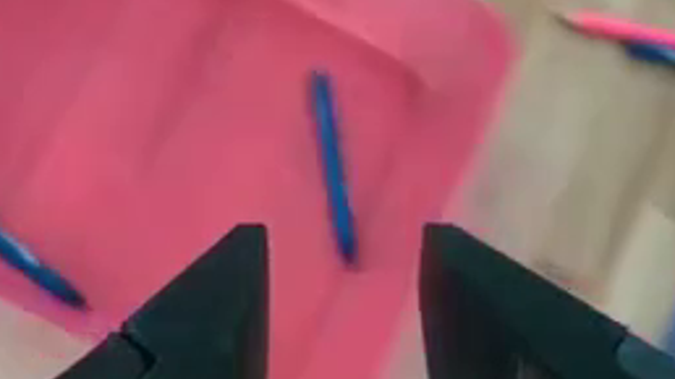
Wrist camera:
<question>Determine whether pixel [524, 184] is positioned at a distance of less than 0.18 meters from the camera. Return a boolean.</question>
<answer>False</answer>
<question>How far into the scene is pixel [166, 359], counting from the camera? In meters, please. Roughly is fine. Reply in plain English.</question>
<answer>It's about 0.07 meters away.</answer>
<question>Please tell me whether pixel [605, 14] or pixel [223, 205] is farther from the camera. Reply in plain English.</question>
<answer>Pixel [605, 14], it's more distant.</answer>
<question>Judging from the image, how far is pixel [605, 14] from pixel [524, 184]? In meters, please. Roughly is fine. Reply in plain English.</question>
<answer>About 0.10 meters apart.</answer>
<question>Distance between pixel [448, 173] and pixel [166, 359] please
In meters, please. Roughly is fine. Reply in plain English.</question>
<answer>Best guess: 0.33 meters.</answer>
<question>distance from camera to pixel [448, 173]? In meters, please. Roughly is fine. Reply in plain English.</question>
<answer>Somewhere near 0.39 meters.</answer>
